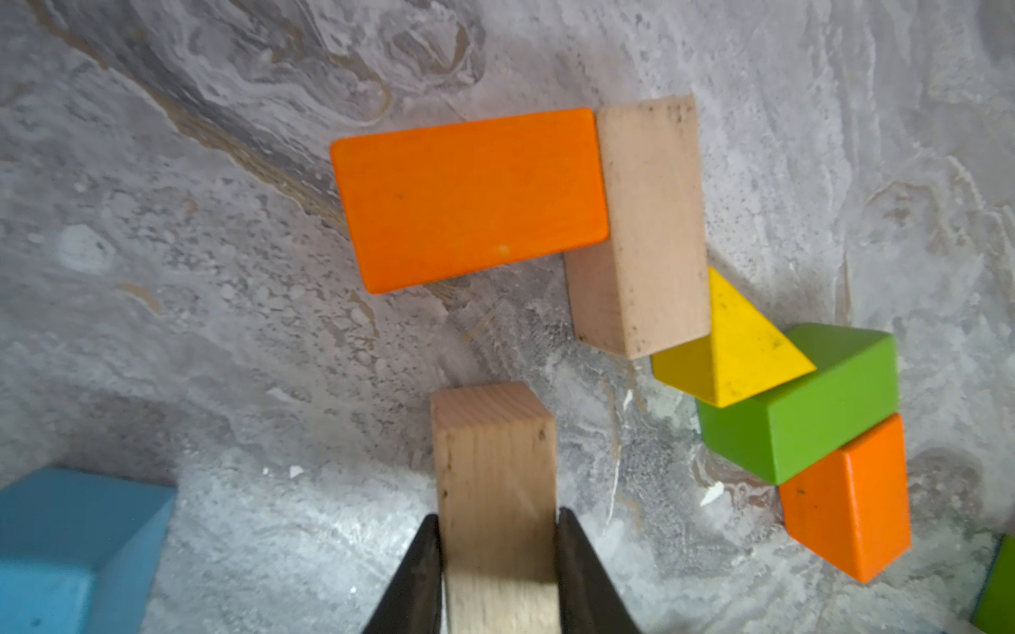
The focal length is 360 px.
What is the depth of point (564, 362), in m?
0.119
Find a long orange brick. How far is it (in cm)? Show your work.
Location: (481, 194)
Opposite edges: (346, 218), (601, 179)
Span in the image = √((601 - 346)² + (218 - 179)²) = 258 px
True span ≈ 5.7 cm
Distance from the camera = focal length × true span / span in the image = 360 × 5.7 / 258 = 8.0 cm
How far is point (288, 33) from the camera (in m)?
0.086
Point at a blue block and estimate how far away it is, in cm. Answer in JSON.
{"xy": [82, 524], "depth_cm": 7.5}
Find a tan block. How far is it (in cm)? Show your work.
Location: (495, 428)
Opposite edges: (439, 511), (556, 507)
Span in the image = √((556 - 439)² + (511 - 507)²) = 117 px
True span ≈ 2.8 cm
Distance from the camera = focal length × true span / span in the image = 360 × 2.8 / 117 = 8.6 cm
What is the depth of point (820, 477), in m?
0.135
